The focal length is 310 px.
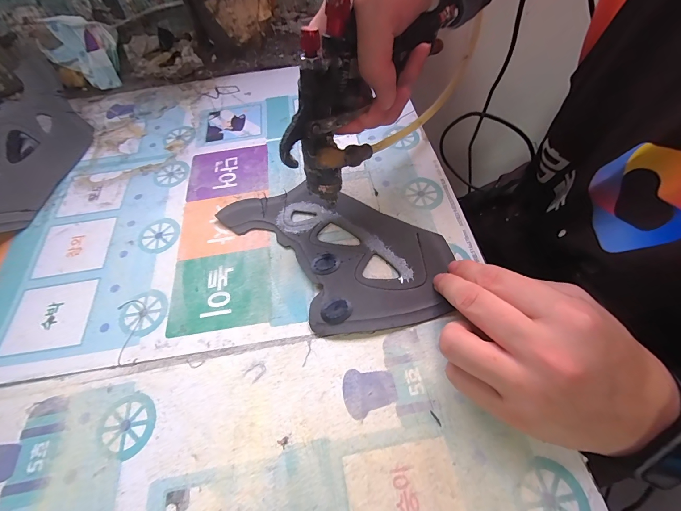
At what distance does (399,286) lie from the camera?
0.819 feet

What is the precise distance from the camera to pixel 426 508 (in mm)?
179

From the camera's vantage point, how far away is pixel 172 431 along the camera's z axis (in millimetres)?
211

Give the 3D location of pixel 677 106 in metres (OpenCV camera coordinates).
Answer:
(0.191, -0.084, 0.175)

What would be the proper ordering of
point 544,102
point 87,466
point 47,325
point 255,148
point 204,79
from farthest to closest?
point 544,102 > point 204,79 > point 255,148 > point 47,325 > point 87,466

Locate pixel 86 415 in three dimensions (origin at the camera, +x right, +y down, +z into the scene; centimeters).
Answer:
(-18.1, 11.4, 22.0)

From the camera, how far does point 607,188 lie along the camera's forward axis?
224 millimetres

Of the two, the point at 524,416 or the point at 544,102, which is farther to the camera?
the point at 544,102

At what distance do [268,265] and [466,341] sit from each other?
0.566 feet

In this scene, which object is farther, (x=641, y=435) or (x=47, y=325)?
(x=47, y=325)

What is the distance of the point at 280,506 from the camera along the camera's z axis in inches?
7.27

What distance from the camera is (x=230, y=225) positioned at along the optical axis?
0.967 ft

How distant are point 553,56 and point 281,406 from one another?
80.5cm

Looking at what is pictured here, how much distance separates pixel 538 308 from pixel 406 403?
4.06 inches

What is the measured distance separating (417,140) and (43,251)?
0.396 metres

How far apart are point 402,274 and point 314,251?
78 millimetres

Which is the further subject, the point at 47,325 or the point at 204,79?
the point at 204,79

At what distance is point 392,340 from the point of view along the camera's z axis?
230 millimetres

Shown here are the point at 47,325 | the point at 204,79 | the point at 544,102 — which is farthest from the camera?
the point at 544,102

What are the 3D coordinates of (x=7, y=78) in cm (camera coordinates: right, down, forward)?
(-48.5, -25.8, 44.9)

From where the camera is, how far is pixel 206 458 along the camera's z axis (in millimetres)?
201

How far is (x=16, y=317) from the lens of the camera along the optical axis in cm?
26.7

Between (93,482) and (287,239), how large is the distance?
21.3 centimetres
